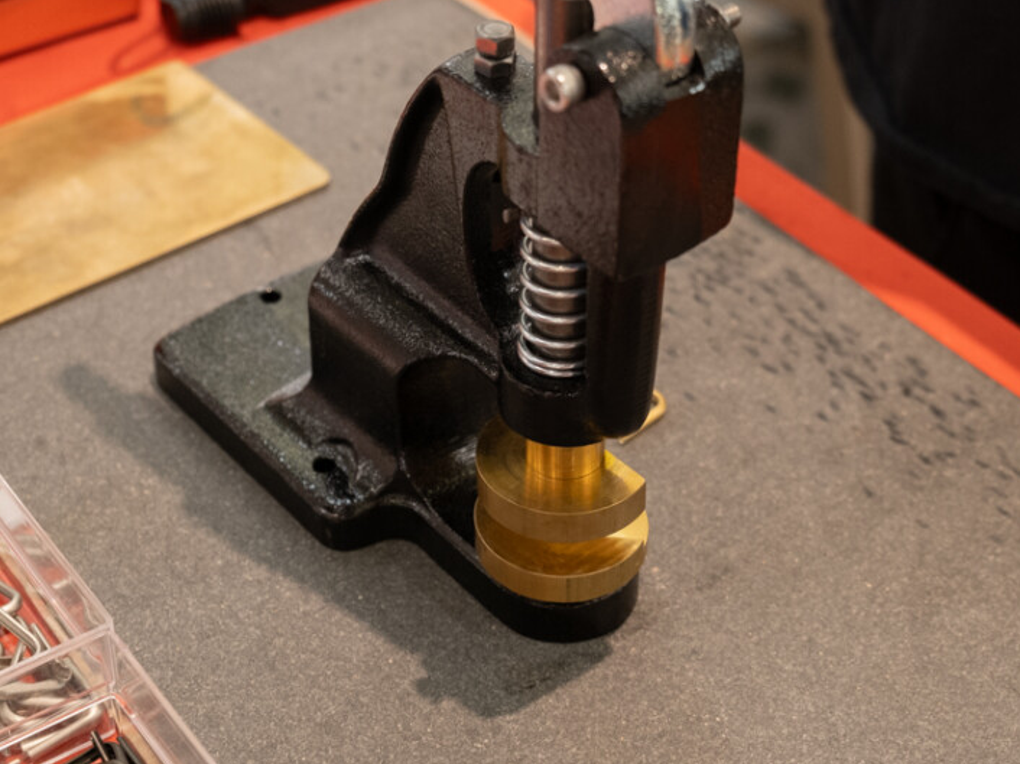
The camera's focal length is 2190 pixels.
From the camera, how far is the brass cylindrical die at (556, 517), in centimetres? 57.4
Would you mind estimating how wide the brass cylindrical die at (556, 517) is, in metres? 0.052
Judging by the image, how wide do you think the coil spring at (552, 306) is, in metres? 0.016
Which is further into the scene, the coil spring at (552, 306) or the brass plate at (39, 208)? brass plate
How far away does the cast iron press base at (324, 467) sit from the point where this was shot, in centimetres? 63.3
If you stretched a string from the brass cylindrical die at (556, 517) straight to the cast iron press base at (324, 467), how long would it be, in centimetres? 8.9
